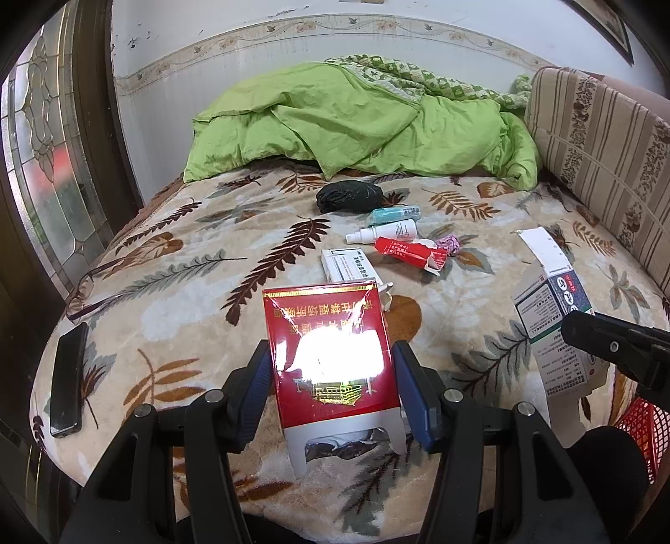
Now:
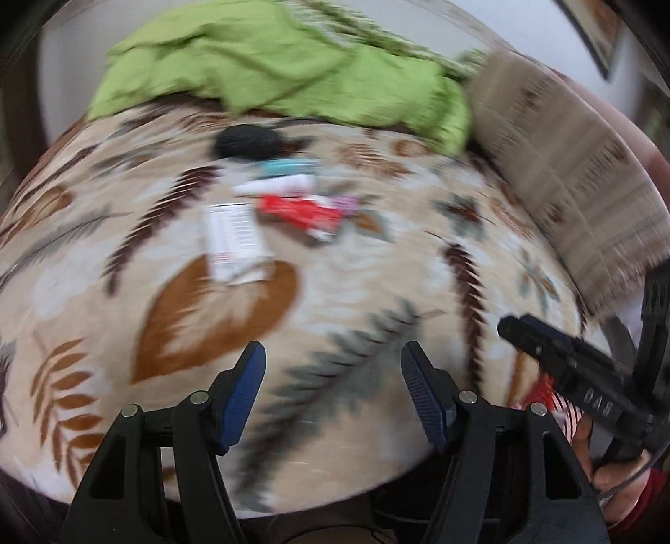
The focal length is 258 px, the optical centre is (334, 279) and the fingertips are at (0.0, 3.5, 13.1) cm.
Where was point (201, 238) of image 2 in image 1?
[323, 278]
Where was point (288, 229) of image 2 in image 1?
[400, 270]
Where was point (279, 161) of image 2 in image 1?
[385, 210]
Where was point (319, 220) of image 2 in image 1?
[429, 259]
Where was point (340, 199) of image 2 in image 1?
[443, 241]
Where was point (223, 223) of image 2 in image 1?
[343, 264]
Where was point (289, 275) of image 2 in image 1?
[406, 307]
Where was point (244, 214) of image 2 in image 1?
[360, 257]
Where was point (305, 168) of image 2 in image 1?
[409, 214]
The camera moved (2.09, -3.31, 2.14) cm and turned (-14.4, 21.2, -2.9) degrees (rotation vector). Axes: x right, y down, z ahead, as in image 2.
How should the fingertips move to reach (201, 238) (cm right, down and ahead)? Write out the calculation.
Match in image 1: (323, 278)
Lens distortion: too large to triangulate
Depth: about 24.4 cm
Right of the camera: about -14.0 cm
Down from the camera: about -4.3 cm
Offset = (right, down, depth) - fingertips = (-14.0, -4.3, 24.4) - (0.0, 3.5, 13.1) = (-14.0, -7.8, 11.3) cm
Between the fingers? no
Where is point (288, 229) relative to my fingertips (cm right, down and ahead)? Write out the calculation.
Match in image 1: (400, 270)
Lens distortion: small
Without the rotation = (400, 270) rotated by (14.4, -21.2, 2.9) degrees = (305, 204)
Disparity in y = 204 - 229 = -25 px
Pixels from centre = 204 - 279 = -75 px
Depth = (focal length * move down - pixels from centre * move ahead) / disparity = (258 * (-3.31) - (-75) * 2.14) / (-25) = (-853.98 - (-160.5)) / (-25) = -693.48 / (-25) = 27.7 cm
Right of the camera = (x - centre x) * depth / focal length = (288 - 334) * 27.7 / 258 = -4.9 cm
Down from the camera = (y - centre y) * depth / focal length = (229 - 279) * 27.7 / 258 = -5.4 cm
Offset = (right, down, depth) - fingertips = (-4.9, -5.4, 27.7) - (0.0, 3.5, 13.1) = (-4.9, -8.9, 14.6) cm
Between the fingers? no
